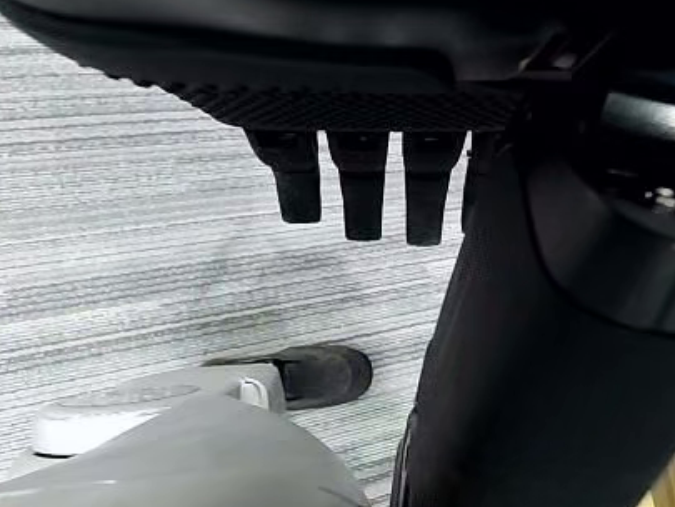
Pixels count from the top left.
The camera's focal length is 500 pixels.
Measured in 3D, the distance from the surface at (12, 262) to the surface at (47, 210) is 58 mm.
The distance from the camera to the surface at (114, 272) is 552 mm.
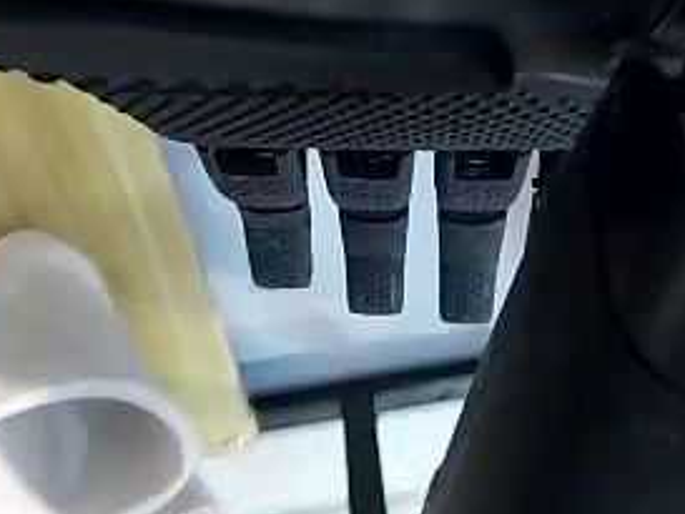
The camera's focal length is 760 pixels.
Measured in 3D, the distance from the surface at (81, 241) to the surface at (151, 114) is 321 mm.
The distance from the camera to the surface at (151, 114) is 88 mm.
